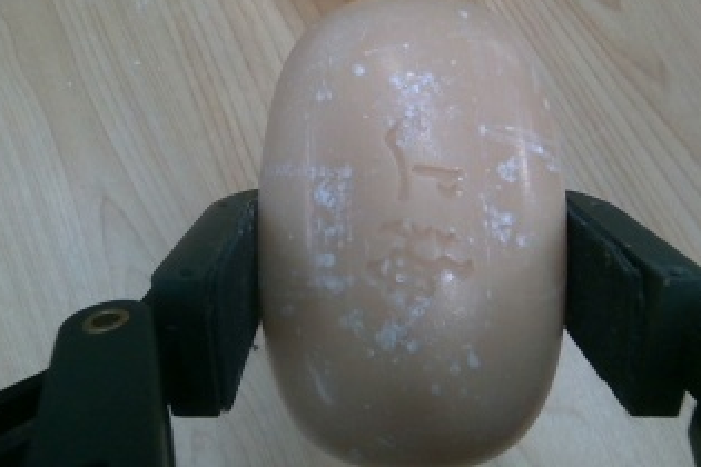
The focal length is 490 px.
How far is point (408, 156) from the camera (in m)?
0.077
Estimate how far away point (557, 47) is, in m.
0.197
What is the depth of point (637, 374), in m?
0.071
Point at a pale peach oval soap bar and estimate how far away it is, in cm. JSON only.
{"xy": [412, 201], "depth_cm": 7.6}
